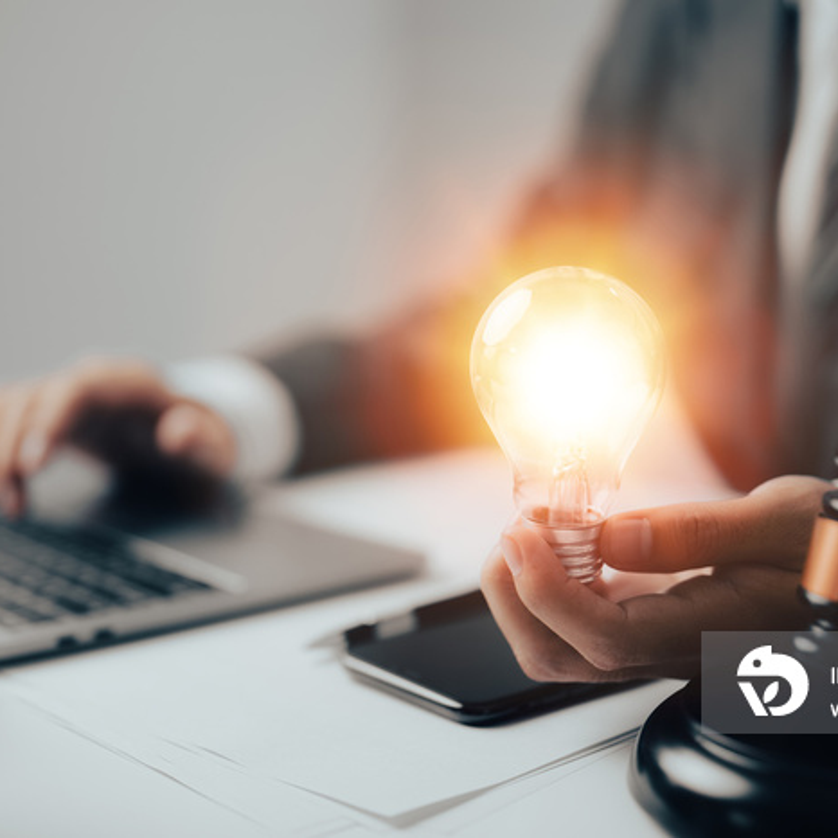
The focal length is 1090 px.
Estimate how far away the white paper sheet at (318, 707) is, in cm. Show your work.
Opposite edges: (8, 677), (675, 686)
Actual size parallel to the image plane ≈ 28.3 cm
Apparent size = √((675 − 8)² + (686 − 677)²) = 667 px
Depth = focal length × actual size / apparent size = 1090 × 28.3 / 667 = 46.2 cm
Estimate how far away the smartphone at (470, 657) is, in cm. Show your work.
Opposite edges: (344, 633), (631, 685)
Actual size parallel to the image plane ≈ 13.3 cm
Apparent size = √((631 − 344)² + (685 − 633)²) = 292 px
Depth = focal length × actual size / apparent size = 1090 × 13.3 / 292 = 49.6 cm
